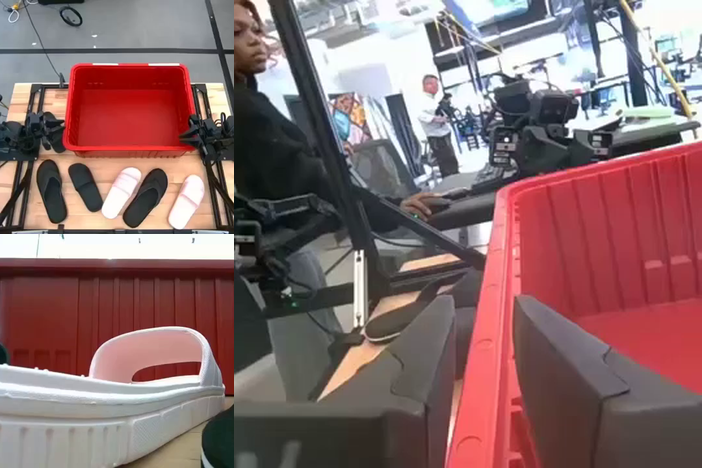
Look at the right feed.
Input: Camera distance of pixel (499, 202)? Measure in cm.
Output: 47.8
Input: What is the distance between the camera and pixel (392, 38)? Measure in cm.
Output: 485.0
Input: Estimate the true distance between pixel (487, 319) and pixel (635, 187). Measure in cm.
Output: 36.2
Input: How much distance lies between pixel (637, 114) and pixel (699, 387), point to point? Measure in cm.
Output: 86.9
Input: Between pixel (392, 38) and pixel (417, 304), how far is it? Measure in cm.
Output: 484.7
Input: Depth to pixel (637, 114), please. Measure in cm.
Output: 111.7
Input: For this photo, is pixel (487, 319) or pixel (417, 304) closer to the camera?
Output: pixel (487, 319)
